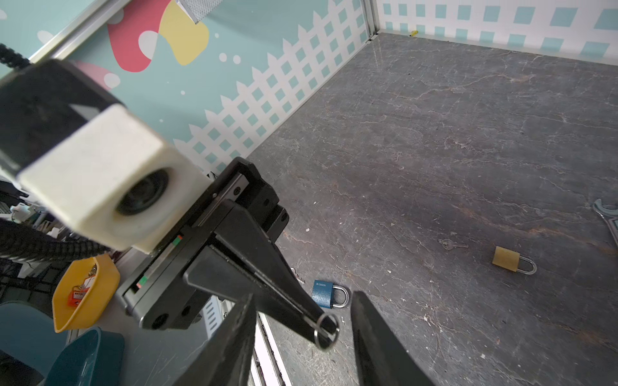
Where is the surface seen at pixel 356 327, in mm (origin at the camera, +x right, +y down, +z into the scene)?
(21, 55, 88)

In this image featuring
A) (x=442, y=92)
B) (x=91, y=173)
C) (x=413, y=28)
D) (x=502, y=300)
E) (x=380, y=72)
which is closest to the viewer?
(x=91, y=173)

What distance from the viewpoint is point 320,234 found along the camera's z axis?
17.21 inches

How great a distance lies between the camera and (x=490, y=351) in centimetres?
25.9

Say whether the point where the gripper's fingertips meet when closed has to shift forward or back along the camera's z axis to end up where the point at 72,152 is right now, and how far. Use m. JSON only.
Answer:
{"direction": "back", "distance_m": 0.041}

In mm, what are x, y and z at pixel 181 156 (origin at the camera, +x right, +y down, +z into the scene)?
(-49, -11, 86)

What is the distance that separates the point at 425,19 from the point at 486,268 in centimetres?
62.4

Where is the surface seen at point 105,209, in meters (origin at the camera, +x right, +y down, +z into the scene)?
(-0.059, 0.007, 0.064)

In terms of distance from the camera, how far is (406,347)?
0.294m

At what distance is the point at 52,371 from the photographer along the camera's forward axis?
0.484m

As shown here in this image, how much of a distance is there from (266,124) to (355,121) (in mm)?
333

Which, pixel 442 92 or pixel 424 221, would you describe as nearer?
pixel 424 221

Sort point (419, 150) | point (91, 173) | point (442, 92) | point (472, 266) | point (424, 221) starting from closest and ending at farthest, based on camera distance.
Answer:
point (91, 173) < point (472, 266) < point (424, 221) < point (419, 150) < point (442, 92)

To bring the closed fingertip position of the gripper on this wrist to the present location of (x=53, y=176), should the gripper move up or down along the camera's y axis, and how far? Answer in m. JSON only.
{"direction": "up", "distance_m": 0.052}

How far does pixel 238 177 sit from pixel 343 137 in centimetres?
43.5

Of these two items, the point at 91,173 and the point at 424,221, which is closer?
the point at 91,173

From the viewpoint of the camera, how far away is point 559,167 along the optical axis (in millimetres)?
316

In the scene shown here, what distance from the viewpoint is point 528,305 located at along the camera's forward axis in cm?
26.3

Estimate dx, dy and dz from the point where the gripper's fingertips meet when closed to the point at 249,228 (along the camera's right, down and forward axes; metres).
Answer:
(-0.030, -0.027, 0.029)

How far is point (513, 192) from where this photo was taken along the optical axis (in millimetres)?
327

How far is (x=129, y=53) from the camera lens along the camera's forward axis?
489 mm

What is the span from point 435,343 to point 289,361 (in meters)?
0.218

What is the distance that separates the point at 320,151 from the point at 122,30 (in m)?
0.498

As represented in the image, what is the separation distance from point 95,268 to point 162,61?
25.11 inches

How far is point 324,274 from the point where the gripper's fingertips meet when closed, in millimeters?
317

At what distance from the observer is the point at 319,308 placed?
0.111m

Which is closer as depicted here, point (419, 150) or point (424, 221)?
point (424, 221)
